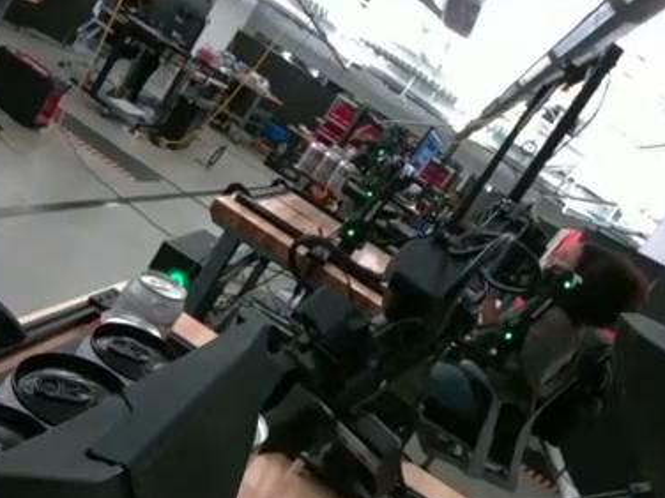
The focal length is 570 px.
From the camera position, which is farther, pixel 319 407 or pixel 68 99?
pixel 68 99

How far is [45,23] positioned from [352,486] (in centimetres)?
561.4

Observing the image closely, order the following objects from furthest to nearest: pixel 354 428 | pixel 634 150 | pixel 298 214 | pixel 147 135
1. pixel 147 135
2. pixel 634 150
3. pixel 298 214
4. pixel 354 428

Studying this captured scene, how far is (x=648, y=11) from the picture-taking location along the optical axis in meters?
2.420

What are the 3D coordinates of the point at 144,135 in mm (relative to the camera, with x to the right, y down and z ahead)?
(-1732, -1057, 5437)

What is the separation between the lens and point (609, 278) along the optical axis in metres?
1.646

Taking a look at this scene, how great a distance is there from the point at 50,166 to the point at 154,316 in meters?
3.612

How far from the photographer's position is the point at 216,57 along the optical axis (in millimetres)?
5418

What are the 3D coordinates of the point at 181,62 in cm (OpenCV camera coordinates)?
(-135.9, -169.2, 529.1)

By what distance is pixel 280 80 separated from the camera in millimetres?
5538

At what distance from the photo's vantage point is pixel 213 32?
215.75 inches

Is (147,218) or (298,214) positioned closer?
(298,214)

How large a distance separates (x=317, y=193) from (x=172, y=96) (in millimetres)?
3408

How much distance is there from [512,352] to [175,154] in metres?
4.401

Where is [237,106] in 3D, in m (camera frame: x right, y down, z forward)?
(-0.906, -1.382, 5.640)

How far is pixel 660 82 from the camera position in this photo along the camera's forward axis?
4387mm

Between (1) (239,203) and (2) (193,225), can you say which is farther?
(2) (193,225)

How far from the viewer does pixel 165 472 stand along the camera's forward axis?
0.225ft

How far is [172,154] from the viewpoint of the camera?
548.5 centimetres

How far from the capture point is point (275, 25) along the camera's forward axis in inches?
214.28

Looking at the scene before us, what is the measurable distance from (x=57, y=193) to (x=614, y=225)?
4.418 meters

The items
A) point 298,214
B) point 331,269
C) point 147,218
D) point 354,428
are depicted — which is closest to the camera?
point 354,428

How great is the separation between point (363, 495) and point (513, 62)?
5.135 m
